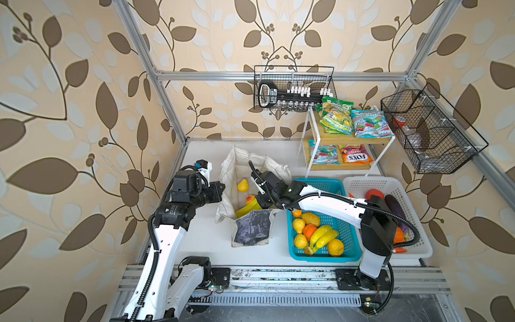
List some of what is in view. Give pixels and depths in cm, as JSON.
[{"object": "black white tool set", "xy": [269, 94], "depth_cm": 85.0}, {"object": "linear rail base", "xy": [253, 286], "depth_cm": 74.1}, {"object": "orange persimmon", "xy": [308, 230], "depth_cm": 81.5}, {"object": "yellow green candy bag", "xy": [337, 115], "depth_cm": 76.6}, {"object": "green red candy bag", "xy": [325, 154], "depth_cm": 90.1}, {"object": "orange Fox's candy bag", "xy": [354, 154], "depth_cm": 91.0}]
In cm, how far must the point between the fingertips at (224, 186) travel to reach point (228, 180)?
4.7
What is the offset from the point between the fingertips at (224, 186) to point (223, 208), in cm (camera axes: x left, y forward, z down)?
-0.7, -5.1, 6.8
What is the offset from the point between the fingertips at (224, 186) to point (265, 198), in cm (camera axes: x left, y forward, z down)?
-15.3, -0.7, 4.3
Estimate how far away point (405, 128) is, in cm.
83.9
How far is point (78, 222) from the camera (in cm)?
58.3
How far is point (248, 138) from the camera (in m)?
1.218
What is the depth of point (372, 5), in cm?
73.8
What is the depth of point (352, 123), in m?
0.802
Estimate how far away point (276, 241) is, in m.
0.847
